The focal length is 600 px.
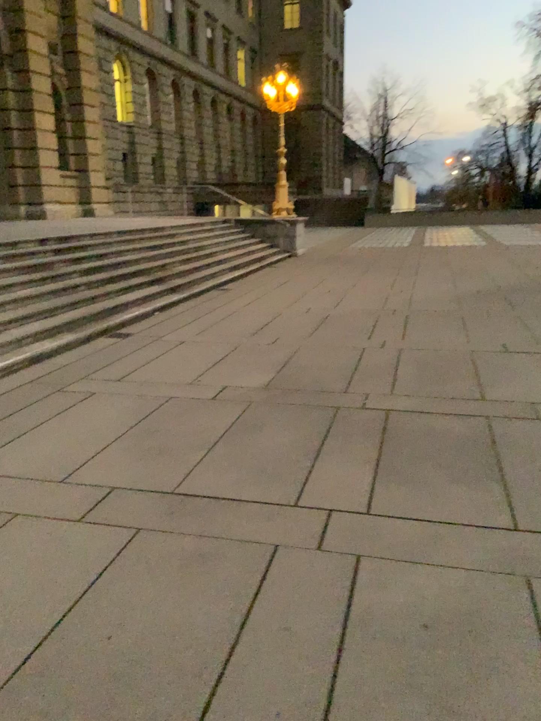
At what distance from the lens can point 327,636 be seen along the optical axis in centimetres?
231

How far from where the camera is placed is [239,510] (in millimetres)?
3312

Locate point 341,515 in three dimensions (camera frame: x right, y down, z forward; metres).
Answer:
(0.39, 0.88, 3.23)

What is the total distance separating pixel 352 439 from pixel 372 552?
55.5 inches

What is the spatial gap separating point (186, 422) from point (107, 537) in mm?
1683

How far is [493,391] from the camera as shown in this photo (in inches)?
196

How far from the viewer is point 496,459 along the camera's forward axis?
12.5 feet

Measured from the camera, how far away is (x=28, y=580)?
272 cm

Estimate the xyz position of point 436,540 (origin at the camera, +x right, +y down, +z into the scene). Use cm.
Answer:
(82, 92, 294)

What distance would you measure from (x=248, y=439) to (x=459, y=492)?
5.02 feet

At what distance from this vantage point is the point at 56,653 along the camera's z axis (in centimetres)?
227

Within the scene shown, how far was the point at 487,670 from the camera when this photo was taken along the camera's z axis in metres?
2.12

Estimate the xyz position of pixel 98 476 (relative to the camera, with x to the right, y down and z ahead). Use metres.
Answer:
(-1.07, 0.77, 3.76)

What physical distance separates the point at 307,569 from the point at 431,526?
0.73 metres

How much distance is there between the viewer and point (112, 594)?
2.60 metres

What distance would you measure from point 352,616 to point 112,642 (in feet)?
3.11

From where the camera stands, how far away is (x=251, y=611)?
248 centimetres
